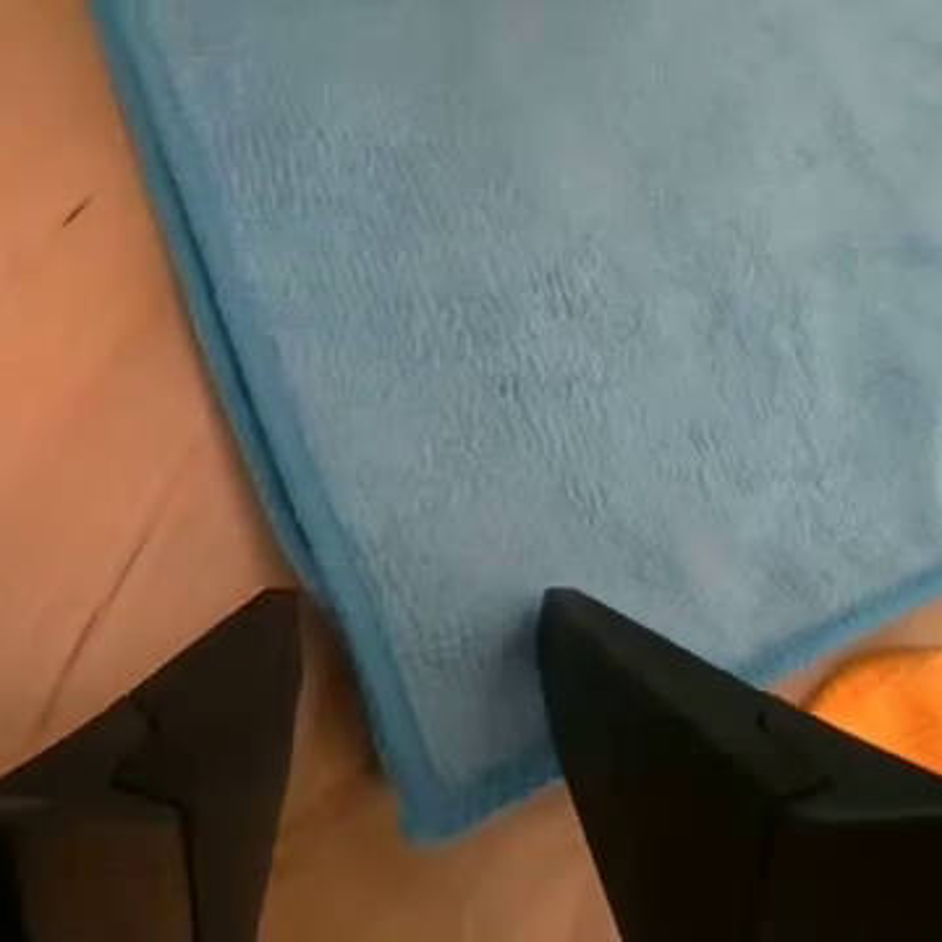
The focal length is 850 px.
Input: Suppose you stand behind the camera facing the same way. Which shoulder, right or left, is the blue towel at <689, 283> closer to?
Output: Right
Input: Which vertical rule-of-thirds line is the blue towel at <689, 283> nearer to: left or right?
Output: Right
